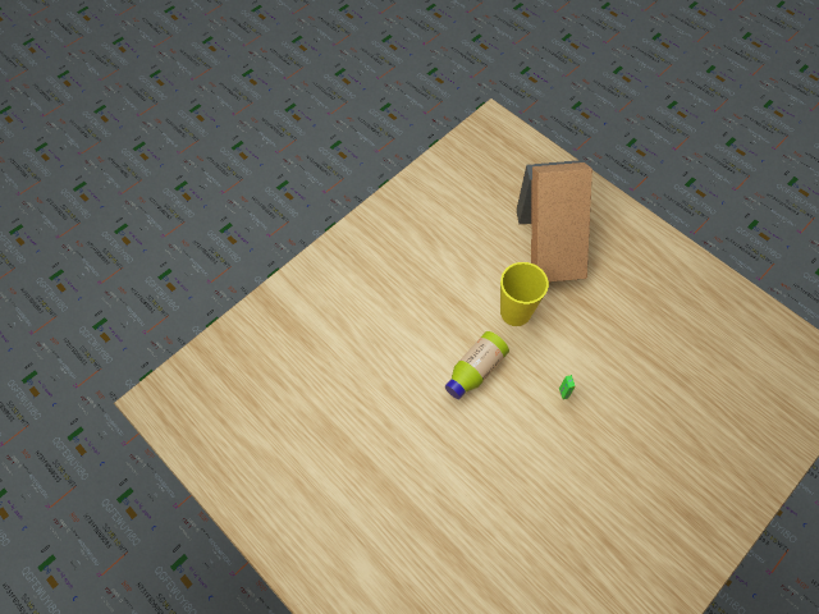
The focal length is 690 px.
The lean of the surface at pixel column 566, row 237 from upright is 38 degrees.
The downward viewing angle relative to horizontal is 63 degrees.
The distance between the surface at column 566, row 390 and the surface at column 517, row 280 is 0.186 meters.
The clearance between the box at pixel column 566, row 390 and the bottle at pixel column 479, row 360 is 0.091 meters.
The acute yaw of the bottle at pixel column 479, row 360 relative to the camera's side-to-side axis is 49 degrees.
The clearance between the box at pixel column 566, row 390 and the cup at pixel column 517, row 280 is 0.111 meters.
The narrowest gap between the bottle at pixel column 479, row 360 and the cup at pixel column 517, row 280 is 0.042 meters.
